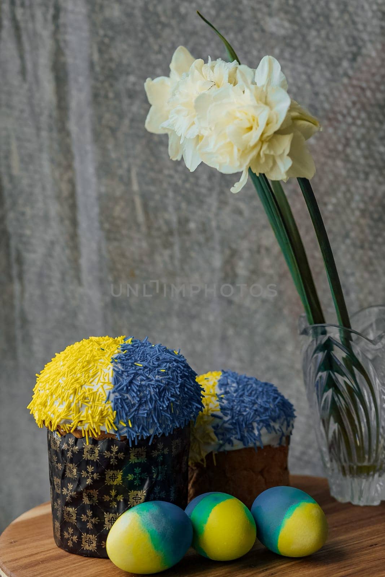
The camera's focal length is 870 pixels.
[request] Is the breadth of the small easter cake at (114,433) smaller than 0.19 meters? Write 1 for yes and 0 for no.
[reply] 1
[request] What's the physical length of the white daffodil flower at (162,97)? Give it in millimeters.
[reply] 79 millimeters.
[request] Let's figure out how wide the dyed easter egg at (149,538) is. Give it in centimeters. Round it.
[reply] 4 centimeters.
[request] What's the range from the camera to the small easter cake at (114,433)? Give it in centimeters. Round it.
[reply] 54 centimeters.
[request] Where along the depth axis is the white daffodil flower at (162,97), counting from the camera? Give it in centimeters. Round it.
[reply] 62 centimeters.
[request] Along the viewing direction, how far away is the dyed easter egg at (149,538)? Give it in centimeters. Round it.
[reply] 51 centimeters.
